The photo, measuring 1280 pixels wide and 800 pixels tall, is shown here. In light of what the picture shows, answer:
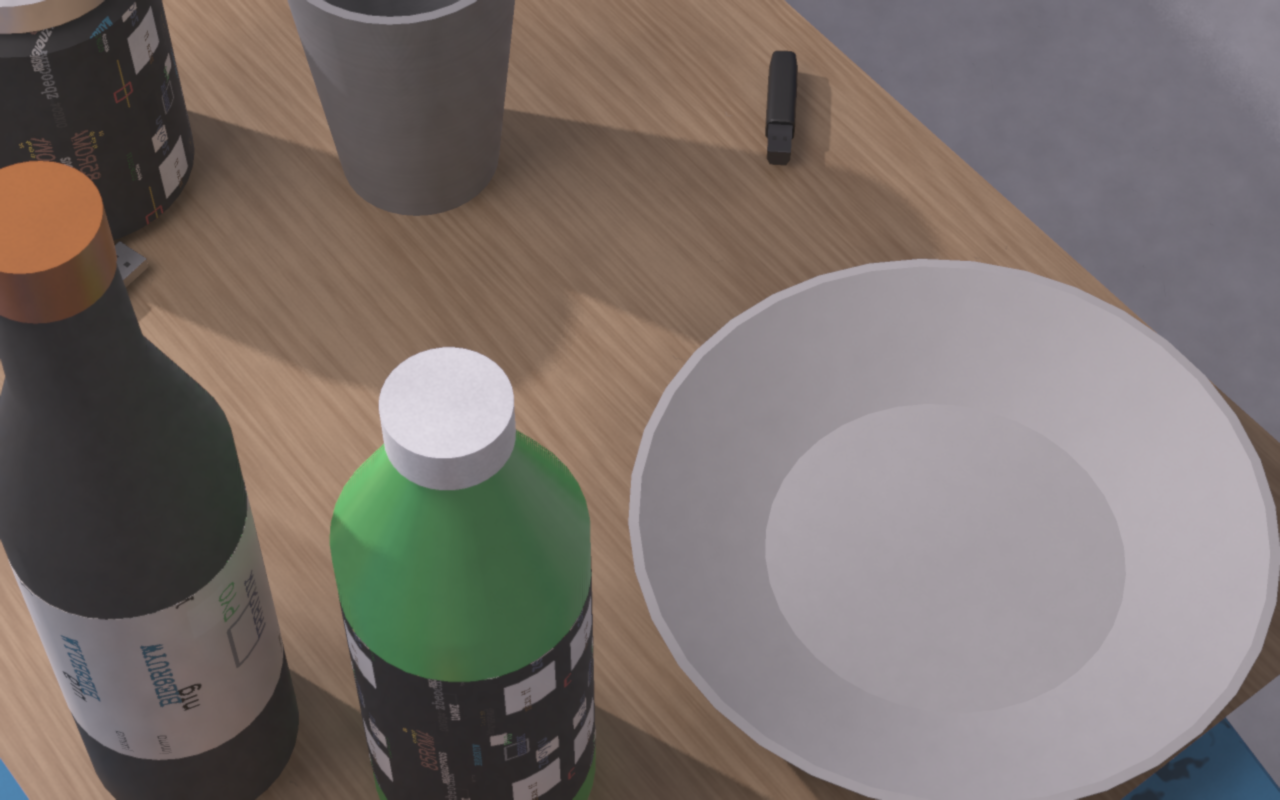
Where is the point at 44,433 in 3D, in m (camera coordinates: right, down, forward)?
(-0.133, 0.007, 0.536)

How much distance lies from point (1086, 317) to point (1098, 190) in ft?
4.047

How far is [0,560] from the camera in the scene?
2.361 ft

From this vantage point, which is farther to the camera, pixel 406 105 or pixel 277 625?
pixel 406 105

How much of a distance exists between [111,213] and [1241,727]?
1.114 m

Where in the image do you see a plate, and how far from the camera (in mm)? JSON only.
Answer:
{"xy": [954, 534], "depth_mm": 722}

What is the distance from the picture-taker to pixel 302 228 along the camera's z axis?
79.3cm

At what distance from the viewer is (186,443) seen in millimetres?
556

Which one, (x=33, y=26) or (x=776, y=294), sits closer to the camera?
(x=33, y=26)

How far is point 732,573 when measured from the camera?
70.8cm

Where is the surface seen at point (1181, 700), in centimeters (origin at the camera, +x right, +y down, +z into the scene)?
(15.1, 8.4, 67.2)

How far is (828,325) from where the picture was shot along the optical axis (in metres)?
0.749

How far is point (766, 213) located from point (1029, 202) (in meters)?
1.179

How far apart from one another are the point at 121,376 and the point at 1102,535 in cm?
32.1

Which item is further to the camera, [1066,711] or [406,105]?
[406,105]

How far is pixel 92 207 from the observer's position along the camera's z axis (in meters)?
0.500

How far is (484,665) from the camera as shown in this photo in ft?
1.875

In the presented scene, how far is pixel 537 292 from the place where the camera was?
30.64 inches
